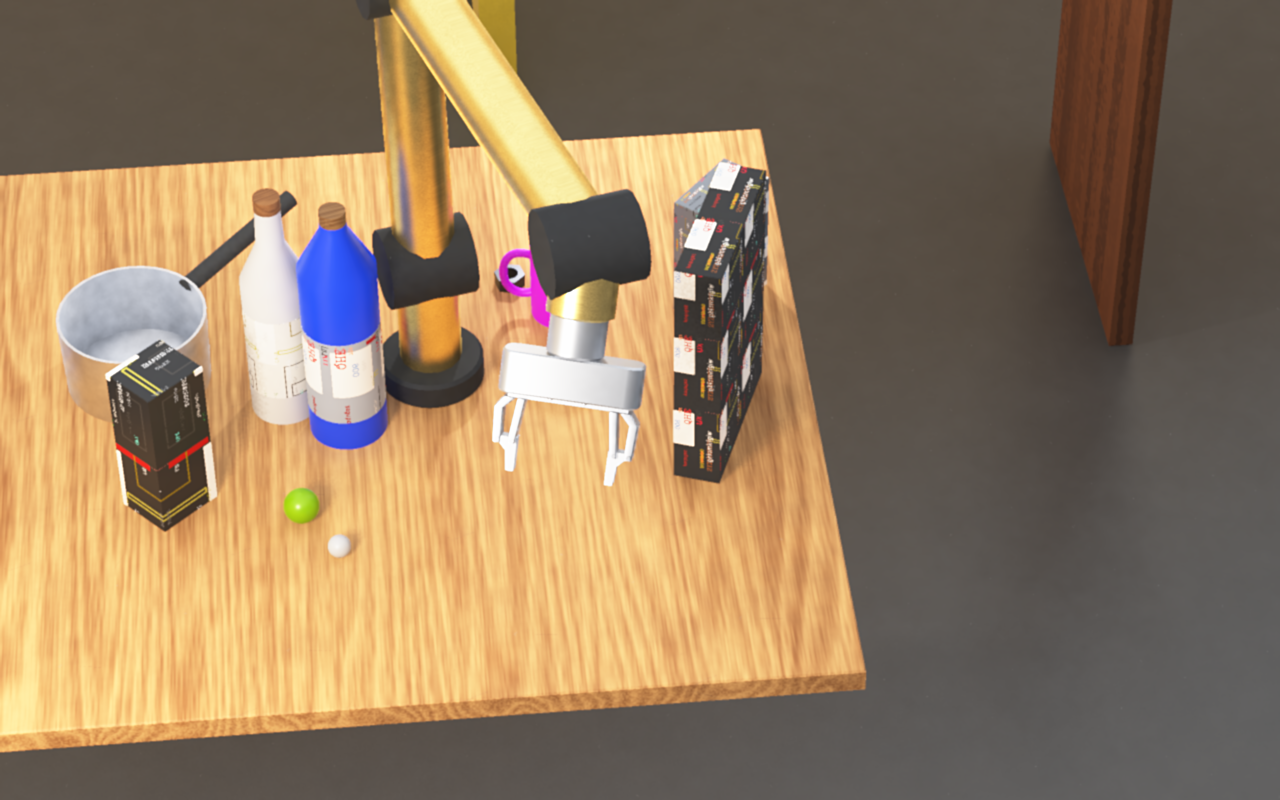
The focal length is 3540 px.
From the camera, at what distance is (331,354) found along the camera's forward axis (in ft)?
12.794

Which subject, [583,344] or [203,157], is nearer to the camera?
[583,344]

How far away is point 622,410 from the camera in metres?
3.519

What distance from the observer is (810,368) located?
5189mm

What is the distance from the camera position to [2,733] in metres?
3.678

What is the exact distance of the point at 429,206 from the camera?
3.884m

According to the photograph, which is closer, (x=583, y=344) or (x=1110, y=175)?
(x=583, y=344)

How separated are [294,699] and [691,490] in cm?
52.4

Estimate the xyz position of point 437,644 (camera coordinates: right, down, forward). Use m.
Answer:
(-0.215, 0.260, 3.768)

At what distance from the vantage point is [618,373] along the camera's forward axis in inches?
137.70

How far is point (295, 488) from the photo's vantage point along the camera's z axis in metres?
3.948

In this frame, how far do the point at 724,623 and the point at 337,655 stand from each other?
1.357 ft

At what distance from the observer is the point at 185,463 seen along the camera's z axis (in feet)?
12.685

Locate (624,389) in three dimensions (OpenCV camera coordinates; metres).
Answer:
(-0.015, -0.010, 3.500)

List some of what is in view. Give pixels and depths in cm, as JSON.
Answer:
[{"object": "pot", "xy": [139, 318], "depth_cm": 413.4}]

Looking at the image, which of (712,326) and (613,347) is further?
(613,347)

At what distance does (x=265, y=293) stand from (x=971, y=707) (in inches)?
50.05

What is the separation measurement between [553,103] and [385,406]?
68.45 inches
